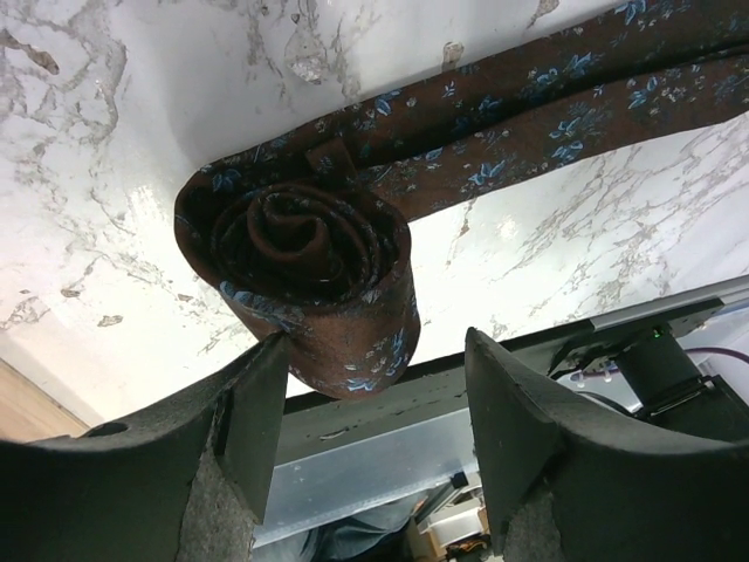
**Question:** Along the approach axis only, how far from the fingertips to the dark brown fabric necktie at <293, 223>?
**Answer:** The remaining forward travel before the fingers are even with the dark brown fabric necktie at <293, 223> is 2.7 centimeters.

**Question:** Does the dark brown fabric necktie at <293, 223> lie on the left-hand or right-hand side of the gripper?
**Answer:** In the photo, the dark brown fabric necktie at <293, 223> is found to the left of the gripper.

